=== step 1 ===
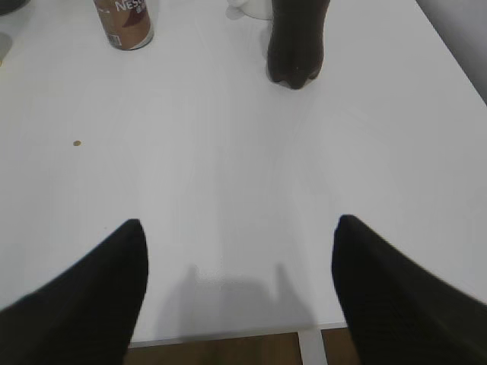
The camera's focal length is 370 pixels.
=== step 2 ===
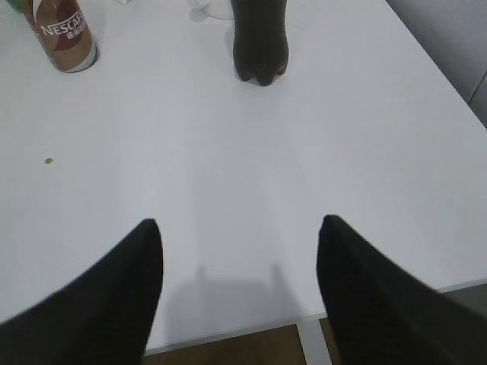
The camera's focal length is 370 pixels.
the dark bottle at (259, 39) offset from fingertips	2 cm to the right, 4 cm up, 27 cm forward.
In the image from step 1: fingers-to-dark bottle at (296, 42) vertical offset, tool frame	4 cm up.
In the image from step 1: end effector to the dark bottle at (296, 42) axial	27 cm.
